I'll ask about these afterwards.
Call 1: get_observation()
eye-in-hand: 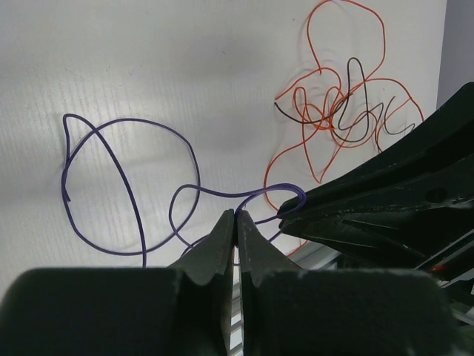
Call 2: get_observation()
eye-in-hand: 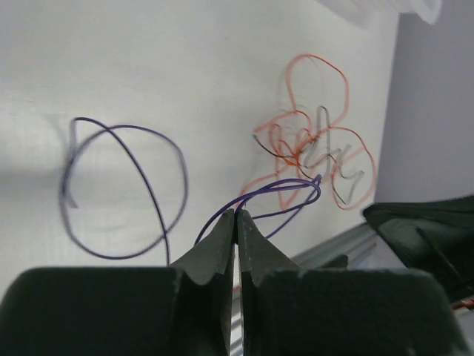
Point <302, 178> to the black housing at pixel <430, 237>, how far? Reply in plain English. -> As the crow flies, point <302, 178> to the black housing at pixel <430, 237> is 226 mm.
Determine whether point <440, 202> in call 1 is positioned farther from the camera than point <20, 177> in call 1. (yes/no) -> No.
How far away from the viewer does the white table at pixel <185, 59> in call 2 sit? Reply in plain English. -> Seen from the camera, the white table at pixel <185, 59> in call 2 lies at a depth of 245 mm.
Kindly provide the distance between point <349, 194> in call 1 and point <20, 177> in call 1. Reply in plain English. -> In the real scene, point <349, 194> in call 1 and point <20, 177> in call 1 are separated by 196 mm, point to point.
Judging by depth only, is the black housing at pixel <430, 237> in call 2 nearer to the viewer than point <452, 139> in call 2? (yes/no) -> Yes.
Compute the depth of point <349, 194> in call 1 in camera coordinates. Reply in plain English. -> The distance from the camera to point <349, 194> in call 1 is 164 mm.
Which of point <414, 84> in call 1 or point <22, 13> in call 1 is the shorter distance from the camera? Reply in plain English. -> Comparing how far point <414, 84> in call 1 and point <22, 13> in call 1 are from the camera, the nearer is point <22, 13> in call 1.
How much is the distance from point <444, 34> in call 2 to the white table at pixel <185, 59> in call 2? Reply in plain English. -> The estimated distance from the white table at pixel <185, 59> in call 2 to point <444, 34> in call 2 is 645 mm.
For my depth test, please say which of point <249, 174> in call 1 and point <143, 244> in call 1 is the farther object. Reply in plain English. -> Comparing point <249, 174> in call 1 with point <143, 244> in call 1, the object at greater depth is point <249, 174> in call 1.
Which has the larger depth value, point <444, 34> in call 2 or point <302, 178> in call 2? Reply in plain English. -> Between point <302, 178> in call 2 and point <444, 34> in call 2, the one that lies farther from the camera is point <444, 34> in call 2.
